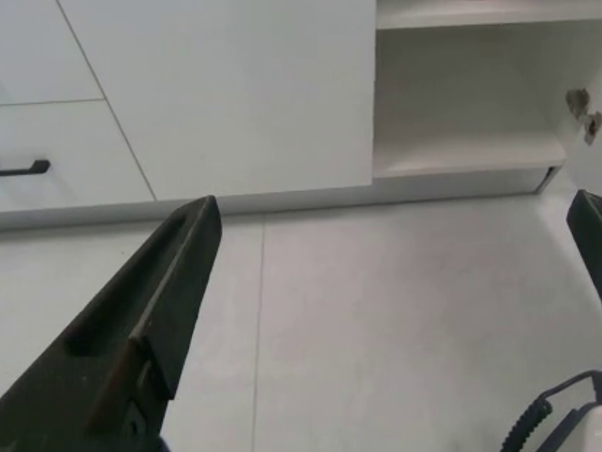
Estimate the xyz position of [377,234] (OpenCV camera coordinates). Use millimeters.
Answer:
(151, 16, 912)

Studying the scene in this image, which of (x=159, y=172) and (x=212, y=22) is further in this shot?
(x=159, y=172)

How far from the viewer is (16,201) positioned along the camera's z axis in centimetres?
88.5

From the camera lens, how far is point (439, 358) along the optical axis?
739 mm

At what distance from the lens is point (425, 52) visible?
1.077m

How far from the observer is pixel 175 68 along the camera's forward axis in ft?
2.182

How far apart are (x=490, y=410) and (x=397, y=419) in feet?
0.470

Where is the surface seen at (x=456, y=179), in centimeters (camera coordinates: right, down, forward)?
(31.1, -9.4, 90.5)

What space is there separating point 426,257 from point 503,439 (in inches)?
13.45

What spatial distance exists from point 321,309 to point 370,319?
8.8cm

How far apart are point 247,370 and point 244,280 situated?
172mm

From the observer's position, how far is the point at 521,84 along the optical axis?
98.0cm

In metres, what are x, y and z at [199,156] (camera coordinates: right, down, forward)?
(-0.163, -0.114, 0.794)

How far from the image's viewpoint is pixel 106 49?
64.4cm

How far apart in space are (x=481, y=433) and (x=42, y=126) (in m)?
0.801

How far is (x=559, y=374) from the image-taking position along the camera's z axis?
2.307 feet

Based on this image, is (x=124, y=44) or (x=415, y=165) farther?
(x=415, y=165)

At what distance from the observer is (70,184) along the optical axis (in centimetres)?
84.8

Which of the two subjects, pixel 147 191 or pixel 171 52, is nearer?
pixel 171 52

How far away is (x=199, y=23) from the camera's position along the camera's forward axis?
616 millimetres

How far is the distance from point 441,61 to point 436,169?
1.146 ft
